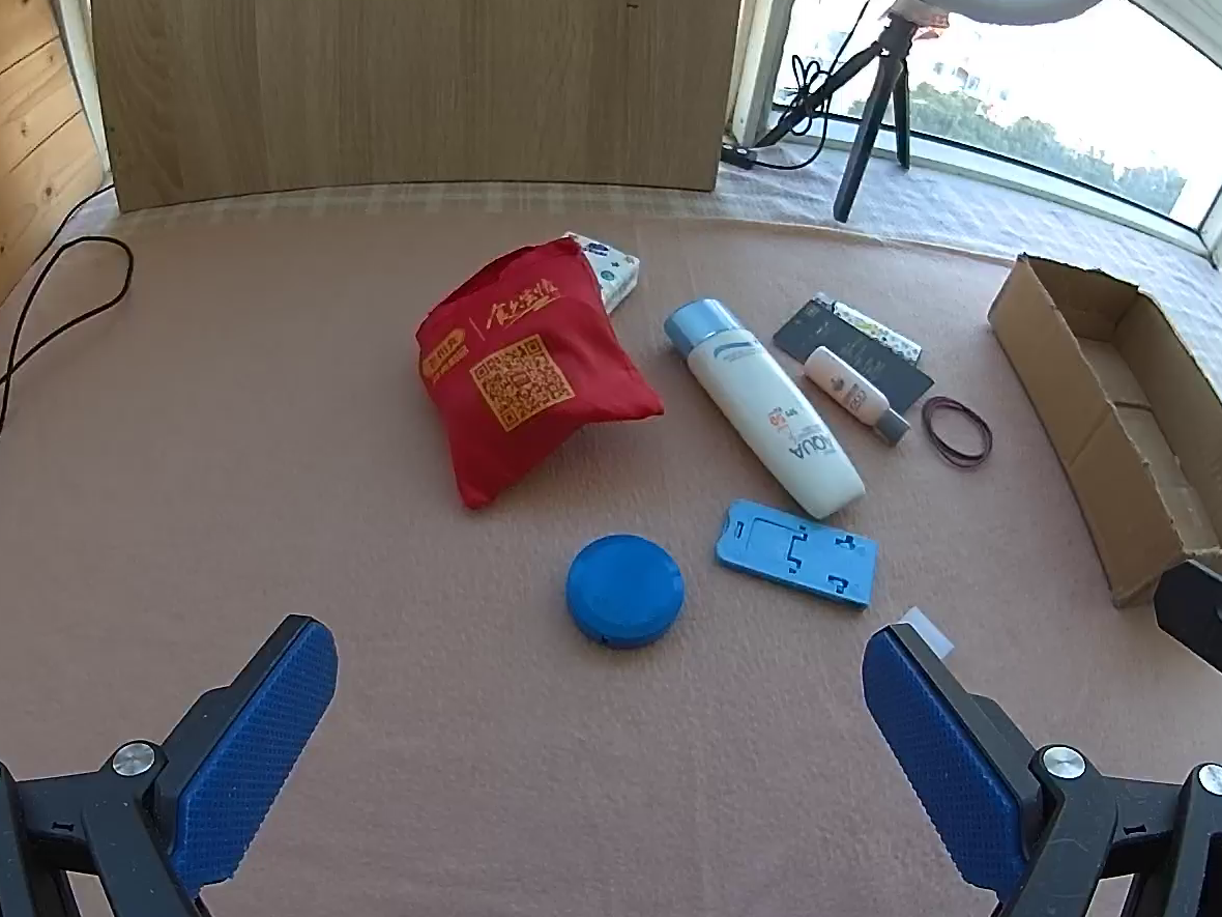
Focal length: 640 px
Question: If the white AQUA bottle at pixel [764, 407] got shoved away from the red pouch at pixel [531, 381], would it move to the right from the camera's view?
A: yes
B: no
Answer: A

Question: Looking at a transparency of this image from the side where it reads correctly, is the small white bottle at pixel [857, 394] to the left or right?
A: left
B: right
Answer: B

